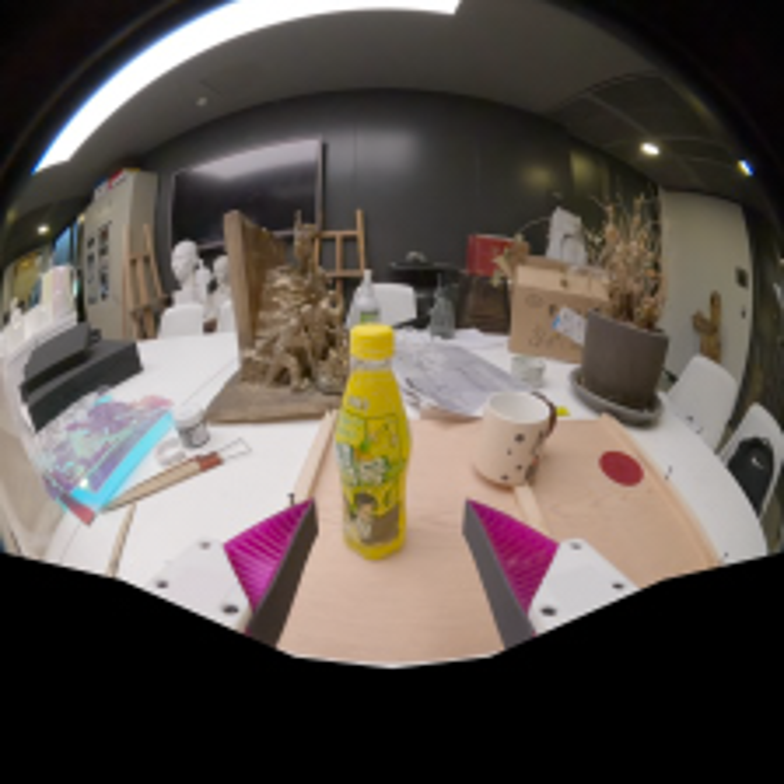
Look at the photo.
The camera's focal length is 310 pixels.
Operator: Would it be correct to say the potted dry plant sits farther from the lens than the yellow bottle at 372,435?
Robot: yes
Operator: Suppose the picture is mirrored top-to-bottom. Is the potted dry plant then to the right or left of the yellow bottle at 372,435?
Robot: right
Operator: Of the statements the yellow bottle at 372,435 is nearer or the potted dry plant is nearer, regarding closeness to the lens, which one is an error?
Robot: the potted dry plant is nearer
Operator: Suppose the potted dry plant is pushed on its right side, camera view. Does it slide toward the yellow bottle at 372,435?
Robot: yes
